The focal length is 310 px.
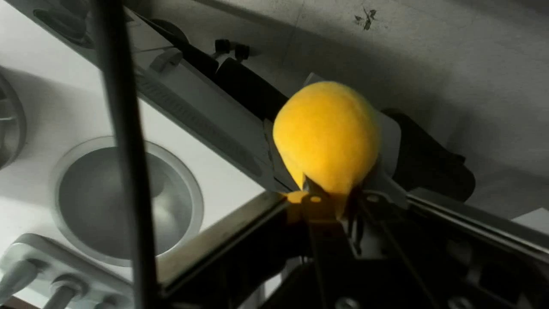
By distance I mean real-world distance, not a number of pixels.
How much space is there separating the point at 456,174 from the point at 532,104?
0.55 metres

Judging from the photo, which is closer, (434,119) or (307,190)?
(307,190)

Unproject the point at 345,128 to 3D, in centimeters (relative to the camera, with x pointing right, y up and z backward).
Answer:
(3.1, 1.2, -13.8)

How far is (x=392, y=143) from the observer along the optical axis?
597 mm

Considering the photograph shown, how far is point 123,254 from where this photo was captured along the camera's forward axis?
0.37m

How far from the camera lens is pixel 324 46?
1156 millimetres

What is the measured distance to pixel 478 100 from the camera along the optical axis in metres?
1.25

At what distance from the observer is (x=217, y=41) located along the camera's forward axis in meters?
1.10

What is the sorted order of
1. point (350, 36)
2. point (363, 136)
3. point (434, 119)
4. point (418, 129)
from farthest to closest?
point (434, 119), point (350, 36), point (418, 129), point (363, 136)

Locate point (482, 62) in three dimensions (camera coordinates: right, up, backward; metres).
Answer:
(0.795, 0.351, -1.203)

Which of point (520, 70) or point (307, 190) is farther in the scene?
point (520, 70)

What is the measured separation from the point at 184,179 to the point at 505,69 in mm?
1365

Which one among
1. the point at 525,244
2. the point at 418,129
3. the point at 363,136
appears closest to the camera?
the point at 525,244

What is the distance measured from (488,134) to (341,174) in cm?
146.1

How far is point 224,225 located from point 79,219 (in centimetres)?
31.6

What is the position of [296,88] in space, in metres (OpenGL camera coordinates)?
(0.084, 0.256, -1.205)

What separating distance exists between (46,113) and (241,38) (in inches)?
35.92

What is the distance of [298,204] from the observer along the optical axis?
0.13 m

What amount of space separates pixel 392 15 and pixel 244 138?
0.95 metres

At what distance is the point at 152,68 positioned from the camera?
414 millimetres

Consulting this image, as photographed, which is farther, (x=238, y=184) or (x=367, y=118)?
(x=238, y=184)

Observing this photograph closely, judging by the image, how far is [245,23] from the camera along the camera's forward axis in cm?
111.3

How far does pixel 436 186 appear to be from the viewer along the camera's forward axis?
105.5cm
